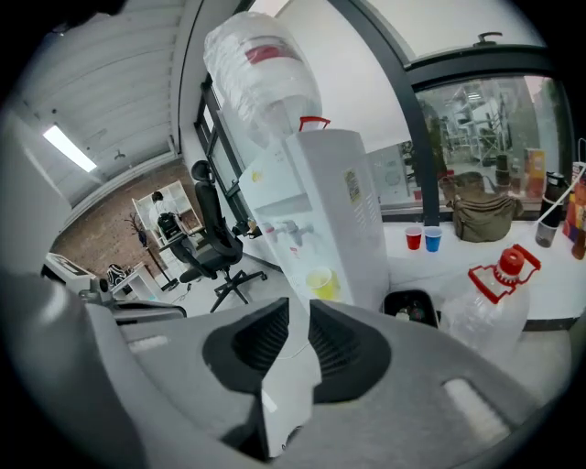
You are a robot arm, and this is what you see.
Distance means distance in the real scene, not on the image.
Q: What is the distance between pixel (270, 343) and pixel (180, 283), measured point to point?
A: Somewhere around 3.37 m.
Q: What is the distance between pixel (230, 193) and pixel (168, 205), measured point to point?
A: Somewhere around 1.56 m.
Q: What is the distance between pixel (195, 201) and pixel (405, 217), measured point to point?
A: Somewhere around 3.60 m.
Q: How far back from the lens is pixel (230, 193)?
A: I'd estimate 2.17 m.
Q: I need to know which is nearer the camera, pixel (180, 283) or pixel (195, 201).
A: Closer: pixel (180, 283)
Q: Please report how much more distance separates the camera from pixel (405, 217) than from pixel (270, 343).
A: Roughly 0.56 m.
Q: Guess how far pixel (168, 205) is from the lens.
A: It's 2.28 m away.
Q: Is pixel (191, 227) in excess of 4 m from the lens?
A: Nope.
